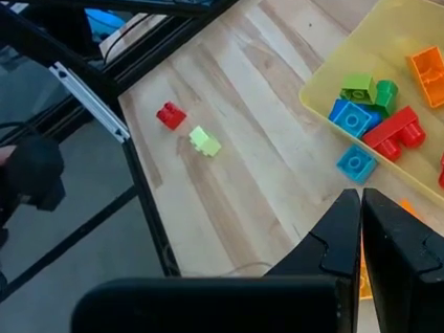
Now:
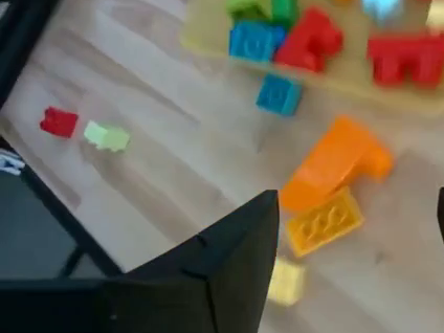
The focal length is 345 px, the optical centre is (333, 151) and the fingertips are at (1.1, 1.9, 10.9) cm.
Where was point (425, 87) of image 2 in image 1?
out of view
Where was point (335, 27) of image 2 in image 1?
[420, 129]
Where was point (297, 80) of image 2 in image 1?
[377, 158]
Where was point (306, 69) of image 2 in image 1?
[386, 154]
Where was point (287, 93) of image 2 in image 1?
[364, 165]
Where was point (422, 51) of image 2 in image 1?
out of view
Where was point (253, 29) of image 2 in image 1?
[357, 109]
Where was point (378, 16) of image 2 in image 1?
out of view
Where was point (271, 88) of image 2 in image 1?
[353, 156]
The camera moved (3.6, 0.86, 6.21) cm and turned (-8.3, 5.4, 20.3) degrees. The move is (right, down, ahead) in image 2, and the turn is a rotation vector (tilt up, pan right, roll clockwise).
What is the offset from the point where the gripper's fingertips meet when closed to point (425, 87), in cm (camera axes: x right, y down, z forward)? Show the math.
Match in image 1: out of view, so can't triangulate
Estimated depth ≈ 29.2 cm
Right of the camera = (x - centre x) · depth / focal length = (425 - 333) · 29.2 / 345 = 7.8 cm
Down from the camera = (y - centre y) · depth / focal length = (87 - 151) · 29.2 / 345 = -5.4 cm
Offset = (right, down, depth) - fingertips = (7.8, -5.4, 29.2) - (1.1, 1.9, 10.9) = (6.7, -7.3, 18.3) cm
Between the fingers? no
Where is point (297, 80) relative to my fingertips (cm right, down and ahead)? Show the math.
Match in image 1: (377, 158)
Lens distortion: small
With the camera's turn undone = (377, 158) rotated by (8.3, -5.4, -20.3) degrees = (336, 99)
Parallax in x = 336 - 297 = 39 px
Pixels from centre = 336 - 333 = 3 px
Depth = (focal length · move right - pixels from centre · move ahead) / parallax = (345 · 3.6 - 3 · 6.21) / 39 = (1242 - 18.63) / 39 = 1223.37 / 39 = 31.4 cm
Right of the camera = (x - centre x) · depth / focal length = (297 - 333) · 31.4 / 345 = -3.3 cm
Down from the camera = (y - centre y) · depth / focal length = (80 - 151) · 31.4 / 345 = -6.5 cm
Offset = (right, down, depth) - fingertips = (-3.3, -6.5, 31.4) - (1.1, 1.9, 10.9) = (-4.4, -8.4, 20.5) cm
Between the fingers? no
